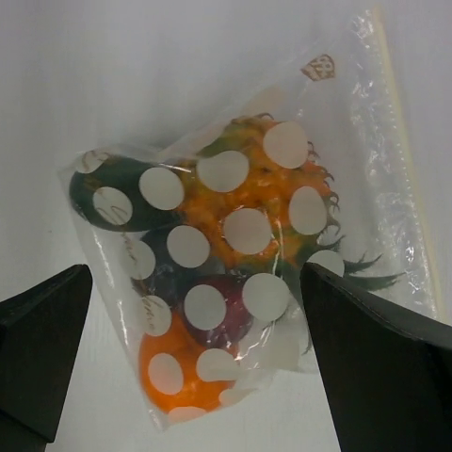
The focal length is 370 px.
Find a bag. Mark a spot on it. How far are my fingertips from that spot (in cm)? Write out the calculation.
Where the fingertips would meet: at (194, 274), depth ≈ 14.9 cm
Bag: at (201, 230), depth ≈ 23.2 cm
Forward = object depth - fingertip depth = 23.2 - 14.9 = 8.3 cm
Right of the fingertips ≈ 0.5 cm
Down from the fingertips ≈ -1.7 cm
Total distance = sqrt(forward^2 + right^2 + down^2) = sqrt(8.3^2 + 0.5^2 + (-1.7)^2) = 8.5 cm
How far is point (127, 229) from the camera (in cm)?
25.5
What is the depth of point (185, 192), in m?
0.228
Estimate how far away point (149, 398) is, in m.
0.274
